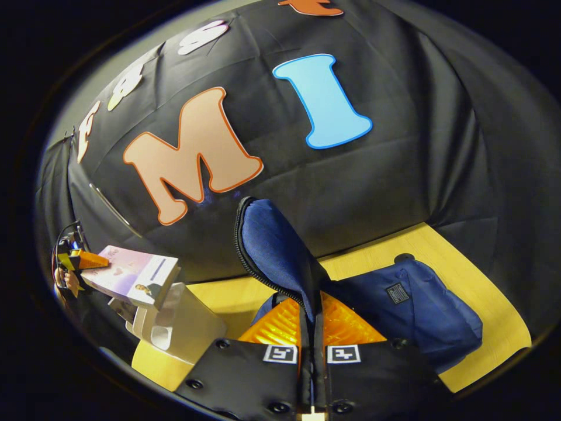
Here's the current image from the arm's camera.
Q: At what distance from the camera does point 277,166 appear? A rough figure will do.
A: approximately 17 inches
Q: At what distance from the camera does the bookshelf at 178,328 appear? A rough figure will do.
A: approximately 11 inches
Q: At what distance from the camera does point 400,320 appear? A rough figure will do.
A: approximately 8 inches
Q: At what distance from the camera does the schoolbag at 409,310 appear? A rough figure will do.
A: approximately 9 inches
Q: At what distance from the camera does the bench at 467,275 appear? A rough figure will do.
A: approximately 9 inches
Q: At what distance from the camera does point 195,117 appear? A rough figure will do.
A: approximately 15 inches
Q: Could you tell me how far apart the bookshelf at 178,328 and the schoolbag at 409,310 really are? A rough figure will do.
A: approximately 18 inches
